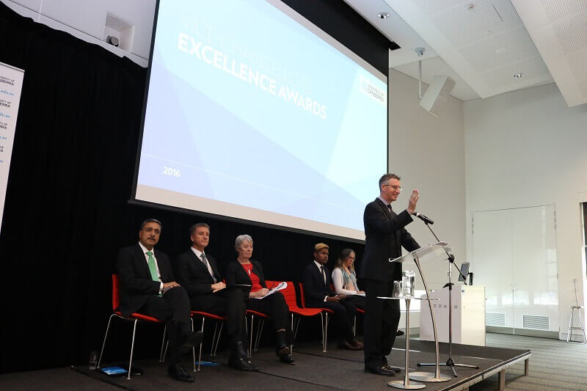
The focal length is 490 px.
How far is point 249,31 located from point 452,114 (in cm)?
643

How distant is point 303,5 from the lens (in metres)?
5.45

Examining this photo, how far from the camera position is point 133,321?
10.9 feet

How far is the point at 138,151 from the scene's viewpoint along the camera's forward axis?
3543mm

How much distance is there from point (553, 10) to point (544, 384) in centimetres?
410

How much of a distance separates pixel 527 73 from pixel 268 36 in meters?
5.26

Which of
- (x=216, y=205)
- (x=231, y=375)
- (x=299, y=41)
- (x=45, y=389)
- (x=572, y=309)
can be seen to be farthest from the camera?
(x=572, y=309)

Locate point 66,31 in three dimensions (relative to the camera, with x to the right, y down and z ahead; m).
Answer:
(-1.68, -1.21, 3.61)

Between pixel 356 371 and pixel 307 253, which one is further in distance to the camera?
pixel 307 253

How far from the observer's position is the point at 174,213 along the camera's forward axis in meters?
4.18

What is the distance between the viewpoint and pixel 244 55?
4422 millimetres

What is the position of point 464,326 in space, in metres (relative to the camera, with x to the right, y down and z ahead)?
(2.01, 1.54, 5.73)

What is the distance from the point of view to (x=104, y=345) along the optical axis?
11.3 ft

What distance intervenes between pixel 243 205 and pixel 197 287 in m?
0.89

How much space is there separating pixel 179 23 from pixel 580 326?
7.84 m

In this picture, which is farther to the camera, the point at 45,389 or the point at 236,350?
the point at 236,350

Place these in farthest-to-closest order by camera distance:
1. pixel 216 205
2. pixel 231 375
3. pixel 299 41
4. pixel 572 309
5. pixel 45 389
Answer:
pixel 572 309 → pixel 299 41 → pixel 216 205 → pixel 231 375 → pixel 45 389

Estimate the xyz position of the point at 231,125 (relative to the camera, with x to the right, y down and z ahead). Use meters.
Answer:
(-0.54, -0.62, 4.25)

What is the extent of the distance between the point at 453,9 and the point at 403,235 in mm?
3664

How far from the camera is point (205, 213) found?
3.94m

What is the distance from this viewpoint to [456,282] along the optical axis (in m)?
9.03

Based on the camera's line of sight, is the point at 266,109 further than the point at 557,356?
No

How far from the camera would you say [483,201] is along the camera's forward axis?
31.6 feet
